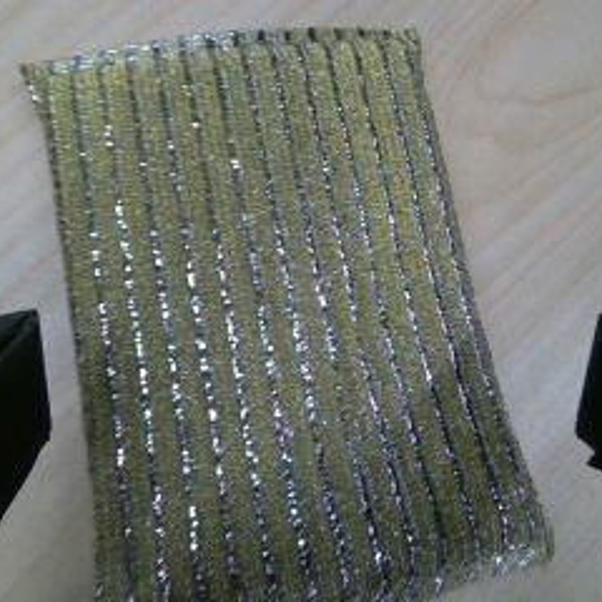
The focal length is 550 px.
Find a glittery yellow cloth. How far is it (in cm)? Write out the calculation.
Location: (309, 470)
Endpoints: (79, 349), (471, 292)
Size in pixels = sqrt((471 - 79)^2 + (349 - 292)^2) = 396 px
Physical size: about 8.6 cm
Distance from the camera = focal length * physical size / size in pixels = 550 * 8.6 / 396 = 11.9 cm
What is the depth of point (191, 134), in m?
0.123
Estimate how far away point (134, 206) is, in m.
0.119
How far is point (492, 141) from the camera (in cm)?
13.6
